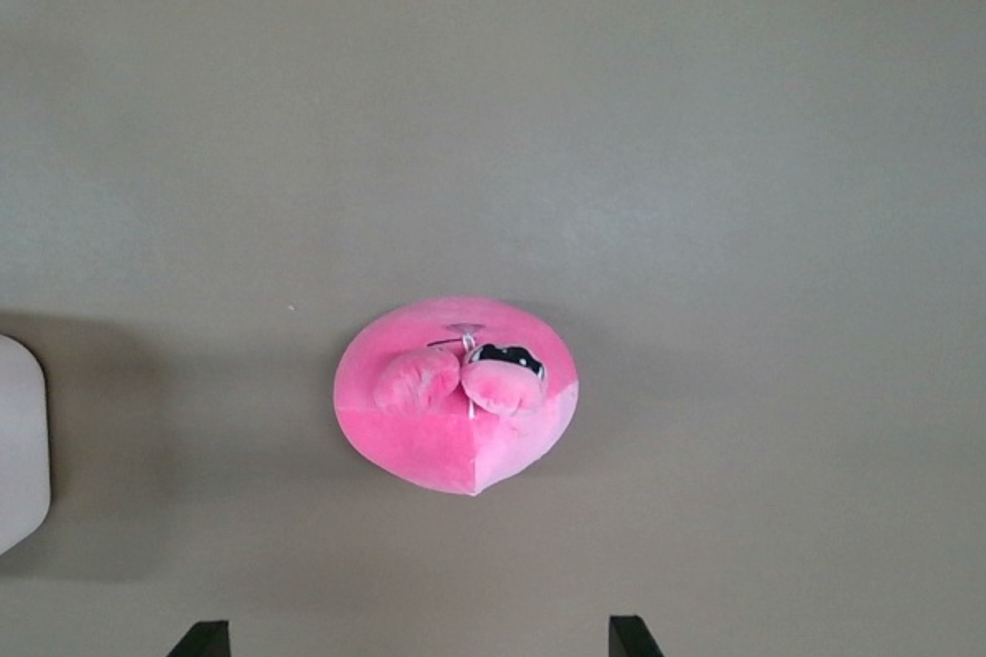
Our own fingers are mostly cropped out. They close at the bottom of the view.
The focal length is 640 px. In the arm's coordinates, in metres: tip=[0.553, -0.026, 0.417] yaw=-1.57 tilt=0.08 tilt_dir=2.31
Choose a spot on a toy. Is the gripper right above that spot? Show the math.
Toy: at (457, 386)
Going straight down, the gripper lands at: (467, 419)
Error right in the picture ≈ -0.006 m
Error up in the picture ≈ 0.022 m
Picture right, in the arm's axes = (cos(yaw), sin(yaw)) = (cos(-1.57), sin(-1.57)) = (0.001, -1.000)
Picture up, in the arm's axes = (-sin(yaw), cos(yaw)) = (1.000, 0.001)
Move = error right · picture right + error up · picture up = -0.006 · (0.001, -1.000) + 0.022 · (1.000, 0.001) = (0.022, 0.006) m
Goal = tip + move = (0.553, -0.026) + (0.022, 0.006) = (0.575, -0.020) m
Distance to move = √(0.022² + 0.006²) = 0.023 m
Lined up (within 0.02 m)? 0.023 ≥ 0.02, so no
